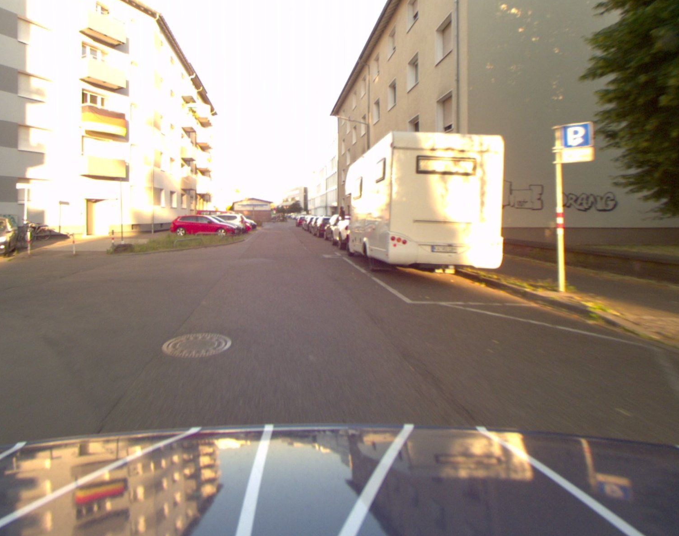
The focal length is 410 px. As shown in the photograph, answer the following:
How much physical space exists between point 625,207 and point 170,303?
16325 mm

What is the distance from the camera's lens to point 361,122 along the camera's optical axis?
30521mm

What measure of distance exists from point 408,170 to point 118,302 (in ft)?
20.6

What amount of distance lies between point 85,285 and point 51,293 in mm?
814

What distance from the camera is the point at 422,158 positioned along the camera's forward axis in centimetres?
866

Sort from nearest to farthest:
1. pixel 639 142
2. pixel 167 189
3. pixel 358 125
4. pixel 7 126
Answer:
pixel 639 142 < pixel 7 126 < pixel 167 189 < pixel 358 125

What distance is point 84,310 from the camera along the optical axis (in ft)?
21.8

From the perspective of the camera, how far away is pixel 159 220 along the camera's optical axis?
92.6ft

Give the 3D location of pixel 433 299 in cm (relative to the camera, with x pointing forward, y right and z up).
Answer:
(835, 168, -56)

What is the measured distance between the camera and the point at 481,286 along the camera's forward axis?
10.1 metres

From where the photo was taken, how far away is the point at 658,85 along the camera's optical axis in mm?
8792

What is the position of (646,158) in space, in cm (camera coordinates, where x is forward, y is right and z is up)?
(1078, 700, 263)

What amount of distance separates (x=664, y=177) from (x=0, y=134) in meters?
25.5

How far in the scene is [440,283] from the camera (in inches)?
409

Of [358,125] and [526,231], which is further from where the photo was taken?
[358,125]

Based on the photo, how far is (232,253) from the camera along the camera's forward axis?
16.2 metres

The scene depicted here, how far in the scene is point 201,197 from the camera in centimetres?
4505

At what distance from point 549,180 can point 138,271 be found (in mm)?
14226

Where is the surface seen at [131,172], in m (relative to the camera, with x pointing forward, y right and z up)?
(24.92, -13.77, 6.19)

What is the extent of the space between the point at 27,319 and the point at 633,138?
12.7 m

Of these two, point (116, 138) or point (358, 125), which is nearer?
point (116, 138)

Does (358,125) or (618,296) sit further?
(358,125)

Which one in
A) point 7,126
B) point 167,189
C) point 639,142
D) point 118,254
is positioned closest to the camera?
point 639,142
